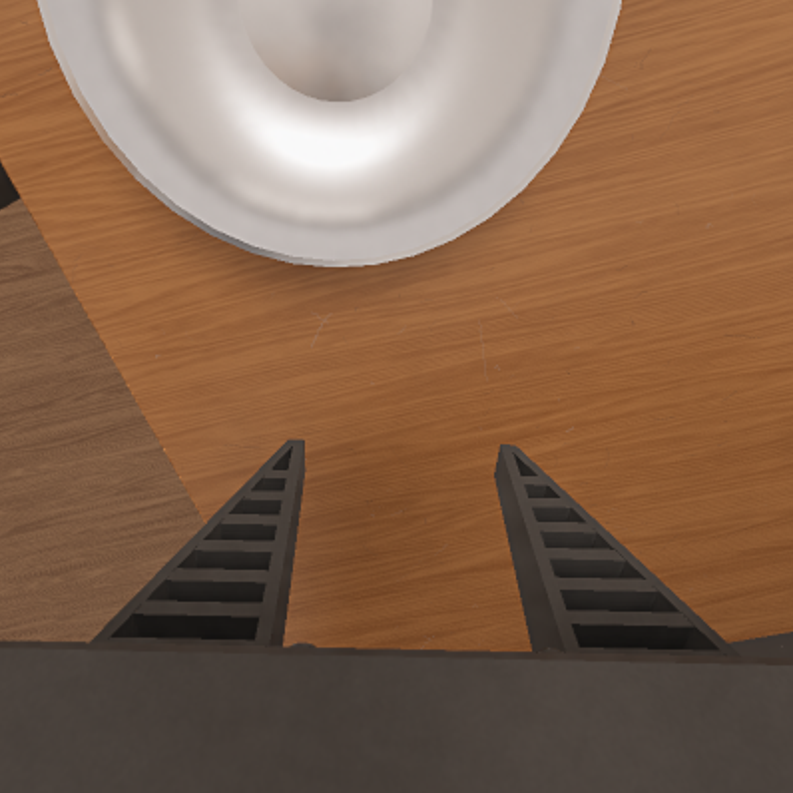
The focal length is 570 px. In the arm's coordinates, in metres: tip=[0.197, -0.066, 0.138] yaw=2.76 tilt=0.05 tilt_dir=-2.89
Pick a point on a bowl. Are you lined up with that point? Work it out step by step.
Bowl: at (329, 26)
Where the gripper would land: (374, 229)
Offset right in the picture ~ -0.021 m
Offset up in the picture ~ 0.087 m
Picture right, in the arm's axes = (cos(yaw), sin(yaw)) = (cos(2.76), sin(2.76)) = (-0.928, 0.372)
Picture up, in the arm's axes = (-sin(yaw), cos(yaw)) = (-0.372, -0.928)
Move = offset right * picture right + offset up * picture up = -0.021 * (-0.928, 0.372) + 0.087 * (-0.372, -0.928) = (-0.013, -0.089) m
Target = tip + move = (0.197, -0.066) + (-0.013, -0.089) = (0.184, -0.155) m
Distance to move = sqrt((-0.013)**2 + (-0.089)**2) = 0.090 m
Lined up (within 0.02 m)? 0.090 >= 0.02, so no
